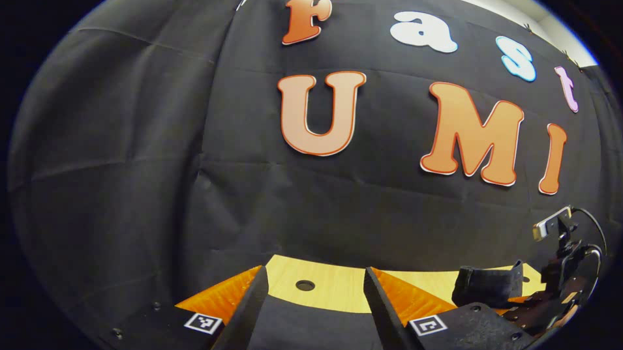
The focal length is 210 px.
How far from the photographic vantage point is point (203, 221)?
71.0 centimetres

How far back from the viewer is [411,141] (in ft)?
1.859

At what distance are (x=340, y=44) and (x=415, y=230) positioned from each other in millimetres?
756

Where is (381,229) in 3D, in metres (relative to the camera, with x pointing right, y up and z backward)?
(0.230, -0.204, -0.638)

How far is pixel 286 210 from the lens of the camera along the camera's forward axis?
2.407 feet

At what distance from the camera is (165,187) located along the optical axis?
0.562m

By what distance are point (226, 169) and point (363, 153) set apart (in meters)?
0.481

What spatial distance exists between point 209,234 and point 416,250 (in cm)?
77.6

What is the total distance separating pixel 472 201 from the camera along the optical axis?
547 millimetres

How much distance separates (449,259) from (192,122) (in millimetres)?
1096

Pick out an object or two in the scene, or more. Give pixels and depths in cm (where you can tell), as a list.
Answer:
- jeans [308, 334]: 34.6 cm
- table [334, 284]: 56.2 cm
- raised cuffs [488, 286]

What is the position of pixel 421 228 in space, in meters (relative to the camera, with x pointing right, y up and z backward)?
(0.364, -0.200, -0.604)

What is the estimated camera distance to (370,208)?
637mm

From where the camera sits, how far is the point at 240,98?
0.673 meters

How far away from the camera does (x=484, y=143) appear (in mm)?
486
